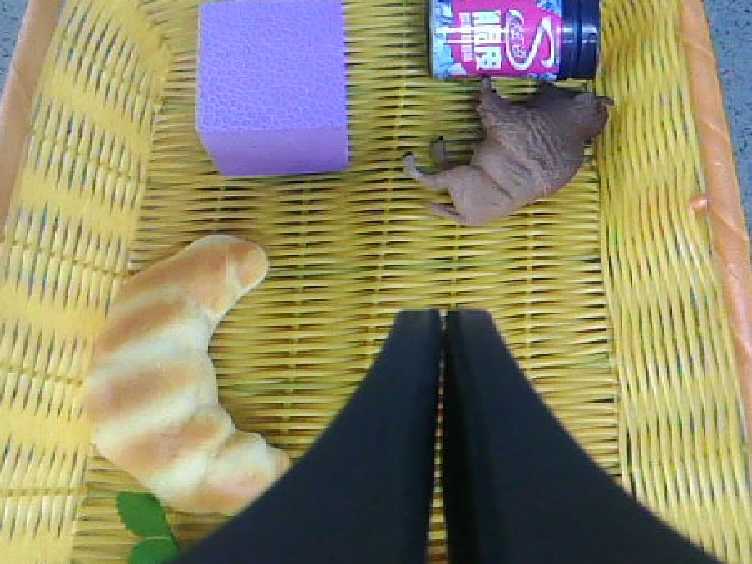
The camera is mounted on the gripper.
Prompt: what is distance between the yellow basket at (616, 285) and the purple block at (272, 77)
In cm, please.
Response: about 17.4 cm

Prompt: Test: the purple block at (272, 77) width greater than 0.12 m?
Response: no

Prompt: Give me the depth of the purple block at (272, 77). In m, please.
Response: about 0.341 m

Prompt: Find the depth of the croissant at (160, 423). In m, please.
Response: about 0.308 m

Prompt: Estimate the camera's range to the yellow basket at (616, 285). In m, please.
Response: about 0.362 m

